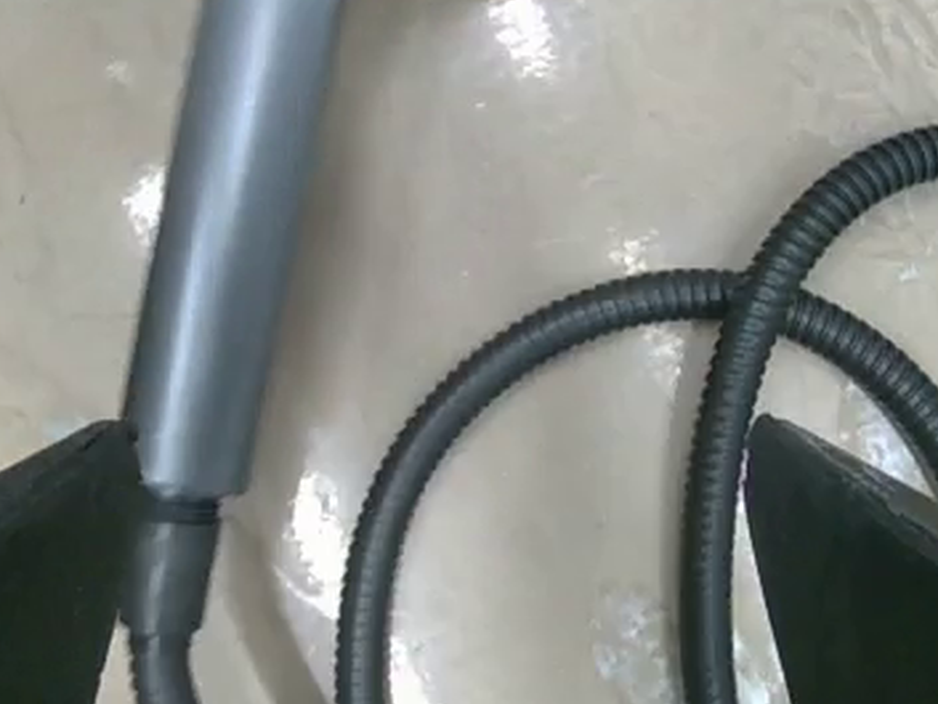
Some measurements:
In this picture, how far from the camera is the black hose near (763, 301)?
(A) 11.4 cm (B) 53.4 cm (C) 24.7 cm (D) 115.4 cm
C
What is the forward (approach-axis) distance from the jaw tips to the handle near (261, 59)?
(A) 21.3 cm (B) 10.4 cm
B
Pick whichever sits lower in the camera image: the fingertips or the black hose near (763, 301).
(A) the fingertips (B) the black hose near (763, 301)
A
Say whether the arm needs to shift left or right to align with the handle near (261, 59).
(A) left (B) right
A
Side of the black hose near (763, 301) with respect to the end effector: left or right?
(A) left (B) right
B
